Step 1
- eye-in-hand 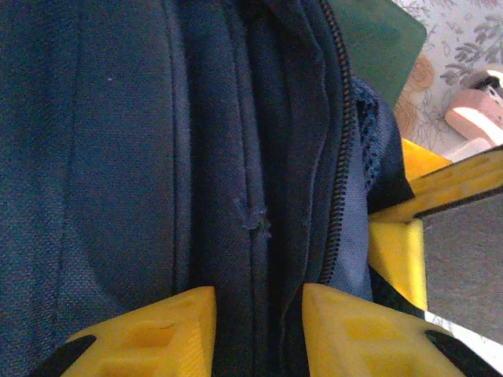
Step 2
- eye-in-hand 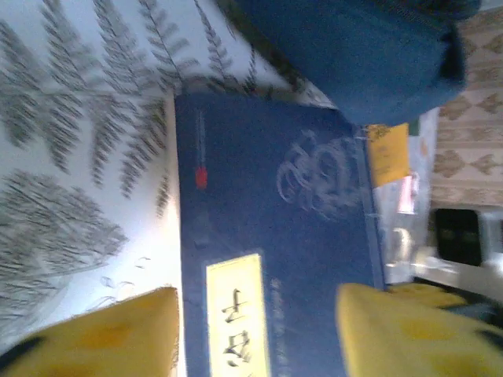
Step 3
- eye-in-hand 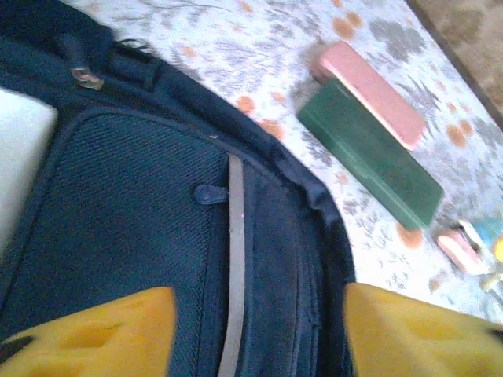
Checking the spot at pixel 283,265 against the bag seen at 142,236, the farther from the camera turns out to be the spot at pixel 283,265.
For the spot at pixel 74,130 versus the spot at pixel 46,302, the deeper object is the spot at pixel 74,130.
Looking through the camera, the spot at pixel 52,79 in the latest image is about 20 cm away.
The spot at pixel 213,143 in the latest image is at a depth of 21 cm.
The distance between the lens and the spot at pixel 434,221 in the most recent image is 38 cm.
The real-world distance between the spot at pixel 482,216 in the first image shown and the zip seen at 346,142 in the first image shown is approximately 4 cm.
